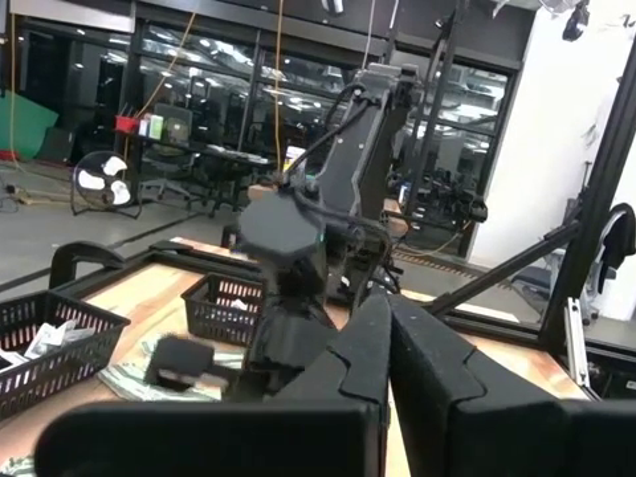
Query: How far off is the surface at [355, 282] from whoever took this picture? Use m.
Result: 0.75
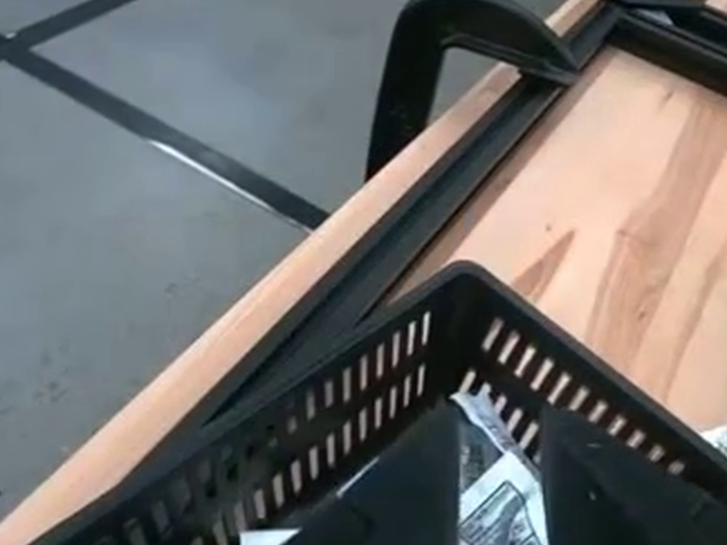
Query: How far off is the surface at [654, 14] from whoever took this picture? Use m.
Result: 0.47
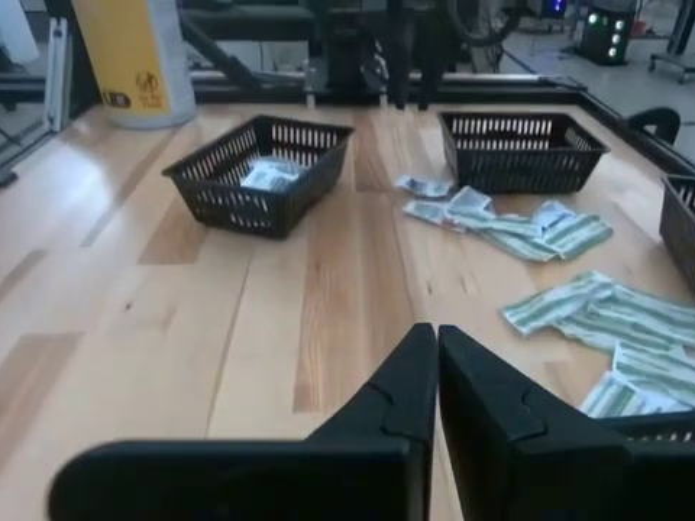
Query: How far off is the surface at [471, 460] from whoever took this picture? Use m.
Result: 0.07
